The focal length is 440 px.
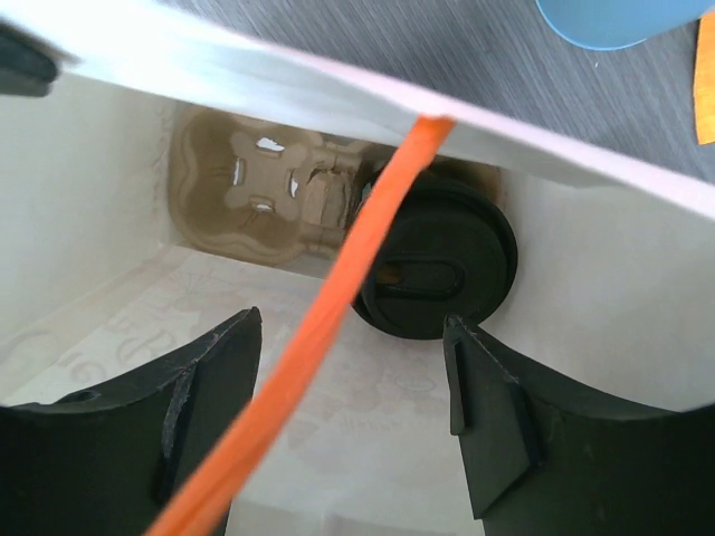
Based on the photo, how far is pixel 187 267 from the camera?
0.887 feet

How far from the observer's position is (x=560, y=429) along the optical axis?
6.3cm

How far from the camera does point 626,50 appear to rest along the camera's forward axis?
0.933 ft

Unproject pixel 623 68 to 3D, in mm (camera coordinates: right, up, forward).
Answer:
(176, 132, 287)

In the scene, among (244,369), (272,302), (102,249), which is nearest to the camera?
(244,369)

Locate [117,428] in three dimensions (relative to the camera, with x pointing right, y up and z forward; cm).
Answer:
(-3.4, -2.2, 6.0)

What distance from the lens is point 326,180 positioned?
28.0 centimetres

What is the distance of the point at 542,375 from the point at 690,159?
30.4cm

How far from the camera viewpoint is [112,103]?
212 mm

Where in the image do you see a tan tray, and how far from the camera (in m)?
[251,201], 0.300 m

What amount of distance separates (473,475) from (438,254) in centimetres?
12.0

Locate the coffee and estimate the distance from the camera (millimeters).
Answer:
(436, 262), 215 millimeters

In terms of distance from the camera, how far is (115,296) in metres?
0.227

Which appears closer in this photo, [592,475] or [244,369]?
[592,475]

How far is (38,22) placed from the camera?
0.083 metres

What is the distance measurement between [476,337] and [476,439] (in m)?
0.025

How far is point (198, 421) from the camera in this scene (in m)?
0.091

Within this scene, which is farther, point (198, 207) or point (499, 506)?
point (198, 207)

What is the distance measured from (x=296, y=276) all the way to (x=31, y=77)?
0.210 m
